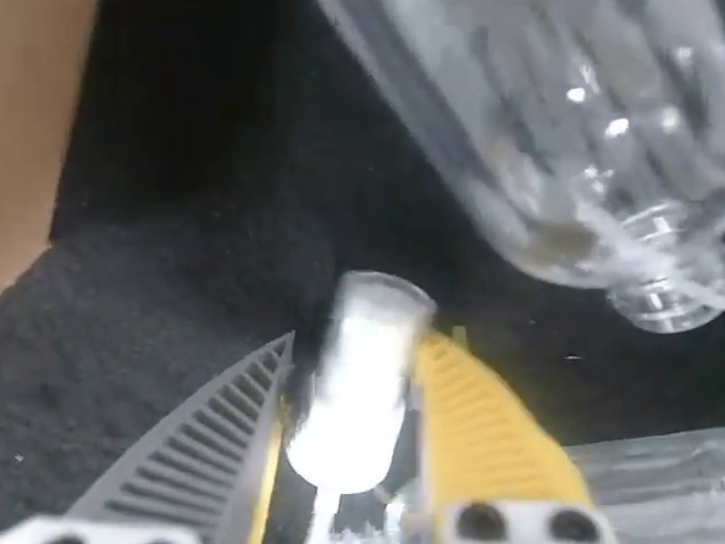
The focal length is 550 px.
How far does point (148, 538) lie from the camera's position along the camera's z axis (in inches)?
2.84

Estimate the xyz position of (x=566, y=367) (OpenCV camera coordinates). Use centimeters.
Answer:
(4.8, 2.3, 13.2)

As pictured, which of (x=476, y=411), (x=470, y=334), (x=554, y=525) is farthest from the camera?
(x=470, y=334)

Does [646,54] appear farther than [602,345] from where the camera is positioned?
No

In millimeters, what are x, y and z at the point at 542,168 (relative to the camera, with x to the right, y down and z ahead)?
(36, -21, 112)

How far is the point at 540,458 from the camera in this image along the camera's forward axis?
3.50 inches

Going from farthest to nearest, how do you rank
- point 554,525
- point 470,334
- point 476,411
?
point 470,334 → point 476,411 → point 554,525

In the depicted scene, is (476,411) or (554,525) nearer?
(554,525)

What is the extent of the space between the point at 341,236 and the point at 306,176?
15 mm

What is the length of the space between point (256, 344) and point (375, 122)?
5.9 cm

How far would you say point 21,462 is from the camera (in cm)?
15.1

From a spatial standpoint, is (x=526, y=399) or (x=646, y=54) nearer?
(x=646, y=54)

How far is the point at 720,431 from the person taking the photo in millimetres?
139

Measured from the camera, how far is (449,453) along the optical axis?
94 millimetres

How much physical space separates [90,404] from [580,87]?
0.443 ft

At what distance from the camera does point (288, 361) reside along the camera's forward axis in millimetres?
121

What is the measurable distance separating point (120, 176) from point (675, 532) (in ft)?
0.552

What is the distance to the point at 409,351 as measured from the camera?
0.398 feet

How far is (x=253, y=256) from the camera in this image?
0.123 meters

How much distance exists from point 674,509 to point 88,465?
0.520 feet

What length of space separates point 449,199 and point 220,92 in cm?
5.1

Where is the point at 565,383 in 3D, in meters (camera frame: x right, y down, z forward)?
(0.049, 0.027, 0.134)

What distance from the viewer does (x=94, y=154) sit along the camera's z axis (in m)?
0.115
